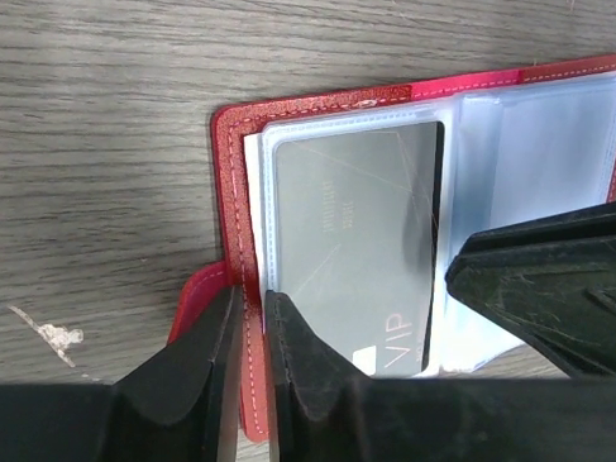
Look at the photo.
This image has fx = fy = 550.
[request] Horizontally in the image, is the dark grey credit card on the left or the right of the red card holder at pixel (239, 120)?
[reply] Right
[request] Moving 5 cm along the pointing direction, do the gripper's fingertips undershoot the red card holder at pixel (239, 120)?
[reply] Nope
